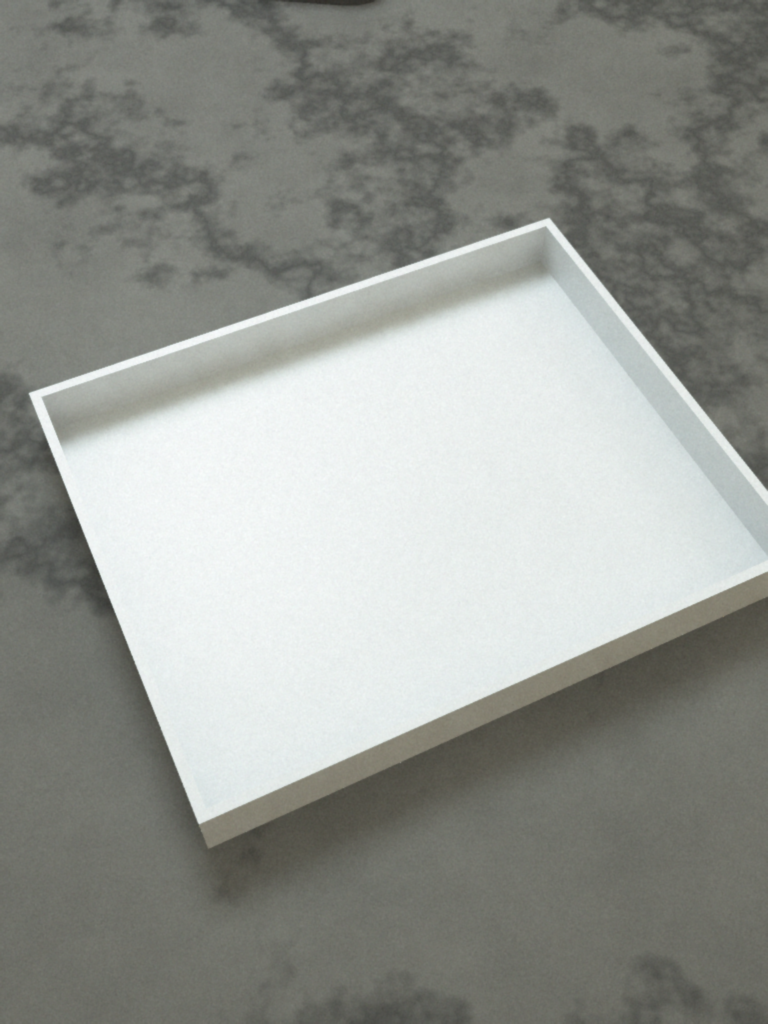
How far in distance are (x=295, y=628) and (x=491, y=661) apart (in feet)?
0.224

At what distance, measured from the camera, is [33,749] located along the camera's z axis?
380mm

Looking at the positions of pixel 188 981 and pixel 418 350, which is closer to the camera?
pixel 188 981

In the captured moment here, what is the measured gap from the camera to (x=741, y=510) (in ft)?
1.391

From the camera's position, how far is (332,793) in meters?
0.372

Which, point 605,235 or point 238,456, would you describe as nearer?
point 238,456

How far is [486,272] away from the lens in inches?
19.34

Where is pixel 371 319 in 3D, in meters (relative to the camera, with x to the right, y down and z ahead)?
(-0.005, -0.080, 0.482)

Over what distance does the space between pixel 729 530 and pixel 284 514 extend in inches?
6.43

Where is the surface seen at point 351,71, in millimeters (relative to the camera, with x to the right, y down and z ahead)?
(-16, -220, 579)

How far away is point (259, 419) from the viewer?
0.452 meters

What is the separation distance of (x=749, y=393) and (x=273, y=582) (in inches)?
8.12

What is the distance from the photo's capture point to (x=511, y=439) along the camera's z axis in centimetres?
44.8

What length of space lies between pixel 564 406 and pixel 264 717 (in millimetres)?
172

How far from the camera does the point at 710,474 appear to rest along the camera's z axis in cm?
43.5

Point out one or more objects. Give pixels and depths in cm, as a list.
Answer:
- tray [397,517]: 42.7 cm

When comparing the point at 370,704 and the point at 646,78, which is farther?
the point at 646,78

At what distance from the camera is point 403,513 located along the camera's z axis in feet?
1.405
